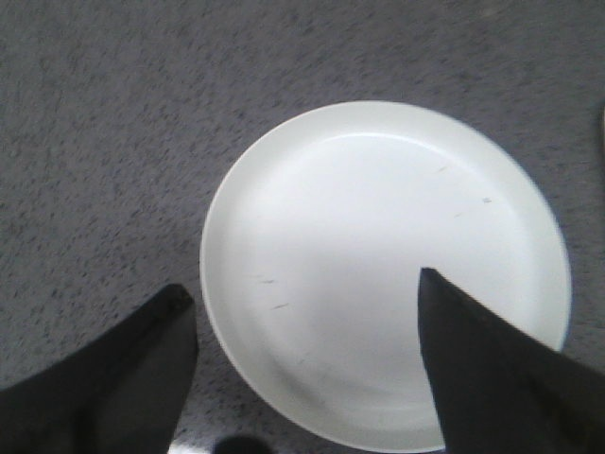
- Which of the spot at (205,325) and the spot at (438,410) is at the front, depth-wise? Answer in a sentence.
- In the comparison between the spot at (205,325) and the spot at (438,410), the closer to the camera is the spot at (438,410).
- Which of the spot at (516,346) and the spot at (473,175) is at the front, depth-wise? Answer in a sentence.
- In the comparison between the spot at (516,346) and the spot at (473,175), the closer to the camera is the spot at (516,346).
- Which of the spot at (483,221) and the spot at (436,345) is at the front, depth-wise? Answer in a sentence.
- In the comparison between the spot at (483,221) and the spot at (436,345), the closer to the camera is the spot at (436,345).
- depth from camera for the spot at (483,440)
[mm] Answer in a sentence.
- From where the picture was taken, the spot at (483,440) is about 85 millimetres away.
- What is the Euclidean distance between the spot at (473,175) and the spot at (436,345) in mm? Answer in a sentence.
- The spot at (473,175) and the spot at (436,345) are 180 millimetres apart.
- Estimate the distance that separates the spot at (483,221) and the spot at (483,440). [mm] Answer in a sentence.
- The actual distance between the spot at (483,221) and the spot at (483,440) is close to 192 millimetres.
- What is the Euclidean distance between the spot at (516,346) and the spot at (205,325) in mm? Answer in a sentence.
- The estimated distance from the spot at (205,325) to the spot at (516,346) is 193 millimetres.
